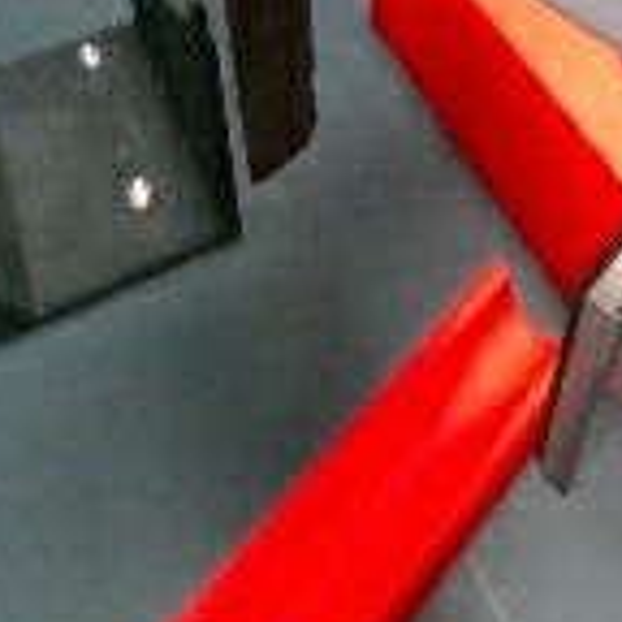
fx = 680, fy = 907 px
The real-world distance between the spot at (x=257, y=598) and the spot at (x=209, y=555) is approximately 30mm.
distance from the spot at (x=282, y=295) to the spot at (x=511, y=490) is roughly 98mm
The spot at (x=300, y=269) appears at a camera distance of 258mm.
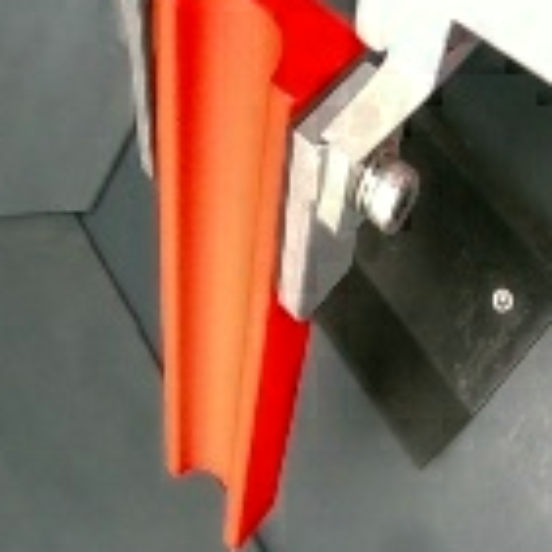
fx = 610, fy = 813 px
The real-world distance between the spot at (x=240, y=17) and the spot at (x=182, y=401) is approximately 110mm.
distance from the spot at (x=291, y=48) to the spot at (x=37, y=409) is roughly 378mm
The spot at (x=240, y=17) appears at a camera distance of 127mm.
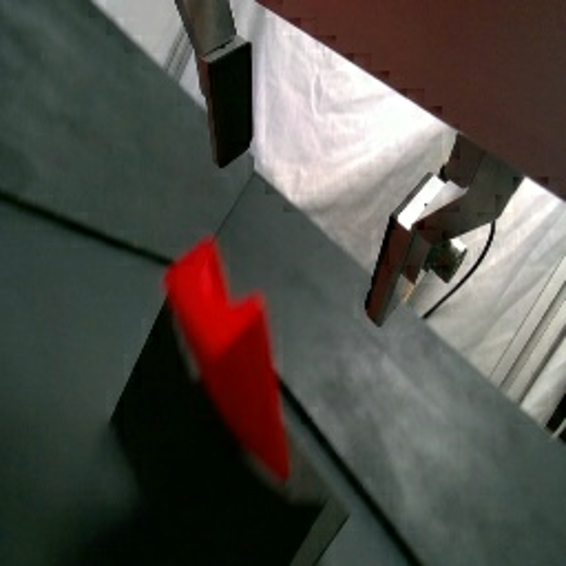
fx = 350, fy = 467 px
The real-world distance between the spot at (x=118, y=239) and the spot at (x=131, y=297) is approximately 86mm.
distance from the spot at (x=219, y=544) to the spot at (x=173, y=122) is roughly 433mm
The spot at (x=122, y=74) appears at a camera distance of 419mm.
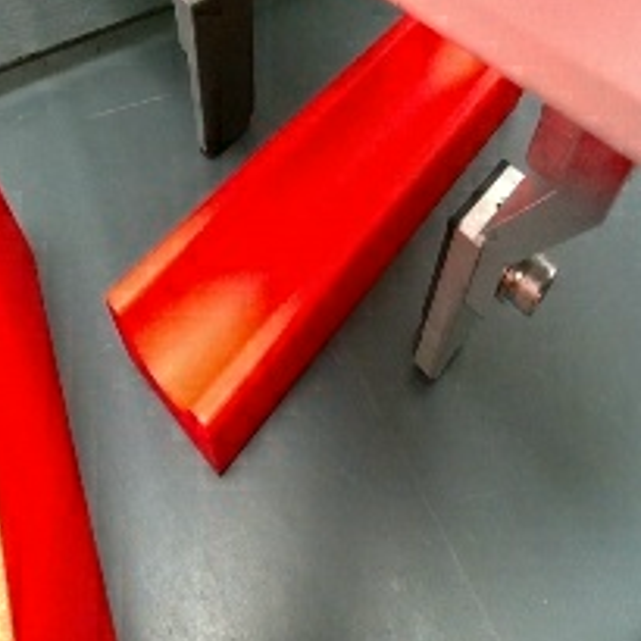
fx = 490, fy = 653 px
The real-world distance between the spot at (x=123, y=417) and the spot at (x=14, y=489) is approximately 51mm.
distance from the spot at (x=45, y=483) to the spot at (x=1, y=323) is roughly 26mm
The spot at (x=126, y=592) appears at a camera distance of 108mm.
